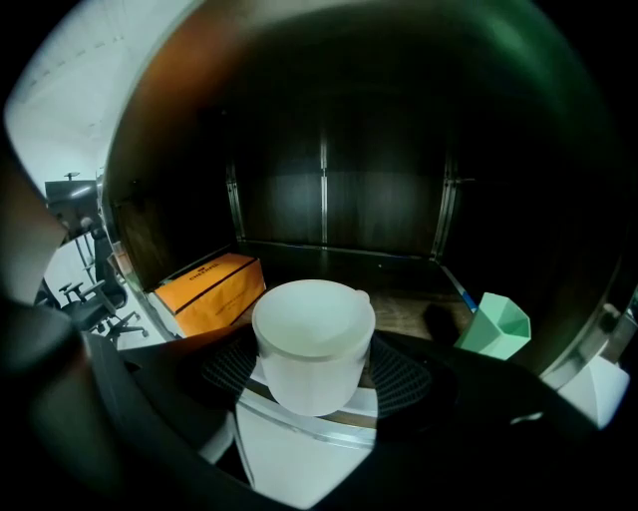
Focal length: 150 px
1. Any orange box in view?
Yes.
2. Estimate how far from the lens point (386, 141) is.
330mm.
